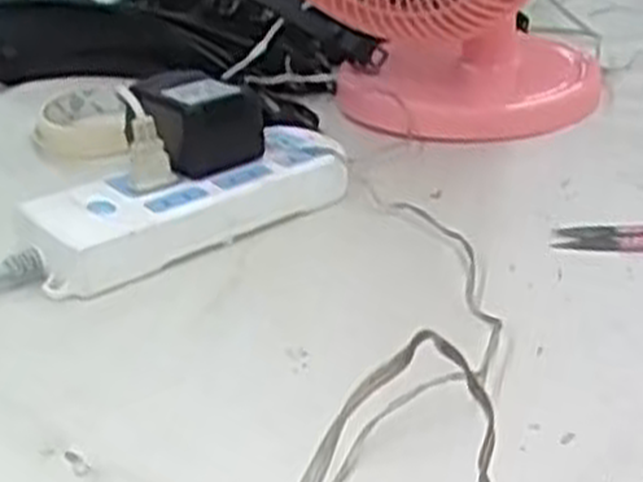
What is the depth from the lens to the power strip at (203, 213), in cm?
57.8
